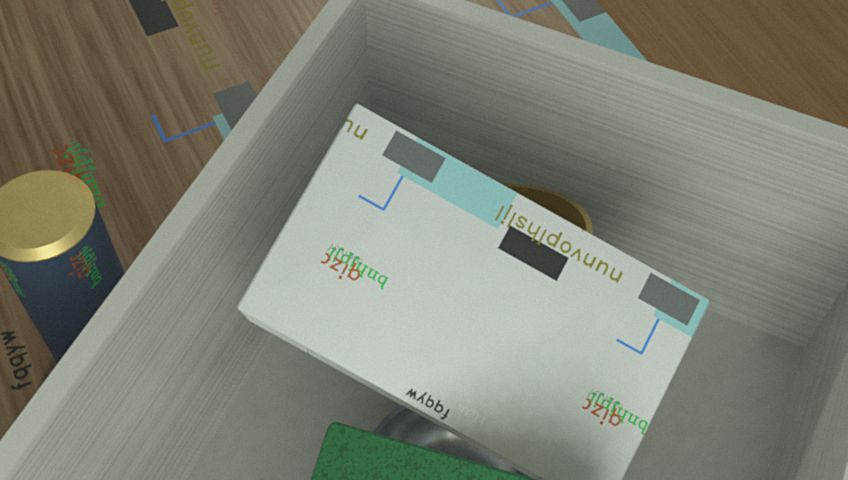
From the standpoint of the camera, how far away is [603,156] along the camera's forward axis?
558 mm

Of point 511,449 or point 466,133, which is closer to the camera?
point 511,449

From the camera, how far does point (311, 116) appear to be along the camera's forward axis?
53.4 cm

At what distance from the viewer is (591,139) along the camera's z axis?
55.1cm

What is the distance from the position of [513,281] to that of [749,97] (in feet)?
0.53

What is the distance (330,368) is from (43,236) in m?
0.18

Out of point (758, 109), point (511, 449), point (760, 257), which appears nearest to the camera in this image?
point (511, 449)

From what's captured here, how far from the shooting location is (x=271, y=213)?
0.53 metres

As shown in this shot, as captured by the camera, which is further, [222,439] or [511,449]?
[222,439]

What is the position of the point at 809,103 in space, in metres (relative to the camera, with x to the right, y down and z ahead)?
(0.655, -0.232, 1.787)

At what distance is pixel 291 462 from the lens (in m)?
0.57

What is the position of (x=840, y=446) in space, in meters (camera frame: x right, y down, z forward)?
(0.164, 0.082, 0.415)

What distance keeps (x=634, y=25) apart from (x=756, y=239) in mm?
1399

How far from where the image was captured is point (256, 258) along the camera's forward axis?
53.6 centimetres

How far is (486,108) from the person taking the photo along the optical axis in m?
0.57

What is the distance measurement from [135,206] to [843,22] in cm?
159.5

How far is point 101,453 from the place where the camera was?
1.483ft
